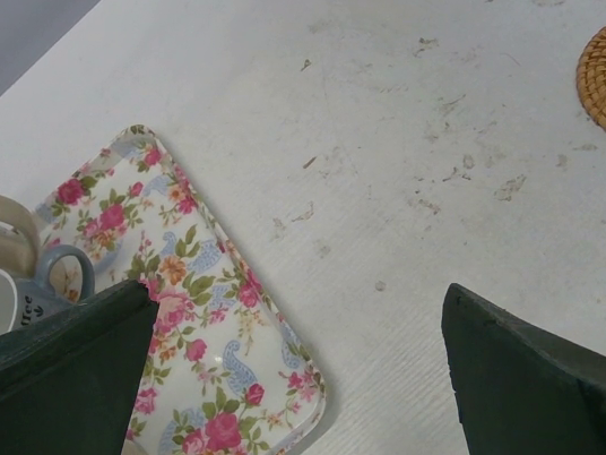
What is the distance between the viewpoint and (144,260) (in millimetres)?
382

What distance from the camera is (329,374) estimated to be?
30.0cm

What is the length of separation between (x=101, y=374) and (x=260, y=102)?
321mm

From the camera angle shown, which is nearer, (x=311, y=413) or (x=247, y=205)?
(x=311, y=413)

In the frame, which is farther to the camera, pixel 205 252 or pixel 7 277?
pixel 205 252

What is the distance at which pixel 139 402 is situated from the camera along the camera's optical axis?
1.101 feet

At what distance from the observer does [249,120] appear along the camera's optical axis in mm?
400

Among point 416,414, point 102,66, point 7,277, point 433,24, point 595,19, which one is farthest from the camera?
point 102,66

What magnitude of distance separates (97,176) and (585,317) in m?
0.39

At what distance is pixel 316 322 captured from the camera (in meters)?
0.32

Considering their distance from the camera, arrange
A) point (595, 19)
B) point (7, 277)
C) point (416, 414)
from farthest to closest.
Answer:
point (595, 19), point (7, 277), point (416, 414)

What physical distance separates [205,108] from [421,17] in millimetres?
191

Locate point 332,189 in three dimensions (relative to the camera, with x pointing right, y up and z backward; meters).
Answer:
(0.021, 0.027, -0.348)

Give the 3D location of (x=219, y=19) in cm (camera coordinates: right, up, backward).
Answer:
(-7.7, 19.4, -46.0)

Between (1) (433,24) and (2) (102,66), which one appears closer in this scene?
(1) (433,24)

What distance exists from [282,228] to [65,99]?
0.30 m

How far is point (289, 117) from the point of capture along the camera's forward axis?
38.7cm

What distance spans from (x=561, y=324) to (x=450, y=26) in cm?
22.8

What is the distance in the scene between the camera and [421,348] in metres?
0.29

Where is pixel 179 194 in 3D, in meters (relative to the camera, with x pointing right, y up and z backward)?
(-0.099, 0.027, -0.394)

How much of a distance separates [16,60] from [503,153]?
55.0cm

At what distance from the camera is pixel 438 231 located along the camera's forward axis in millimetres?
309

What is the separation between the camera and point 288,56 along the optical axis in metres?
0.41
